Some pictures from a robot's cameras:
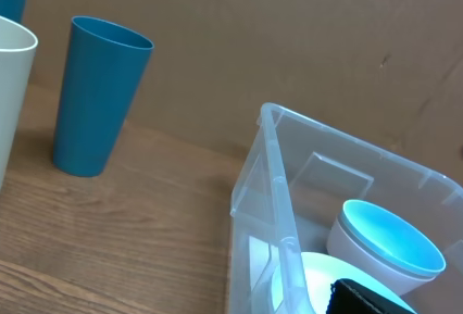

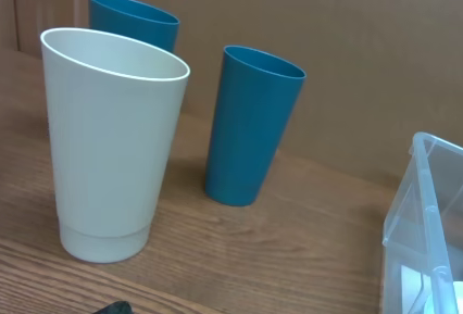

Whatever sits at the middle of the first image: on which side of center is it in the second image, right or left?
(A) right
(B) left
A
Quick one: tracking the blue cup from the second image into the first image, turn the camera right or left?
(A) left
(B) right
A
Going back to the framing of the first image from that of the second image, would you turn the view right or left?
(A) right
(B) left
A
